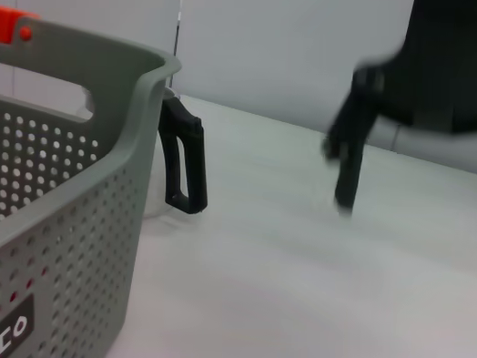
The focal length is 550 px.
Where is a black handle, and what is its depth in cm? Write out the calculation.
Position in the image: (177, 123)
Endpoints: (179, 100), (185, 213)
Span in pixels = √((185 − 179)² + (213 − 100)²) = 113 px
Actual span ≈ 10.8 cm
Distance = focal length × actual span / span in pixels = 550 × 10.8 / 113 = 52.6 cm
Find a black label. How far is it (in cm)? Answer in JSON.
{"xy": [12, 331], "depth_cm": 22.9}
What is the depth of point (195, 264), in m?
0.488
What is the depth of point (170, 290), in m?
0.448
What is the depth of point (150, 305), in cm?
42.6
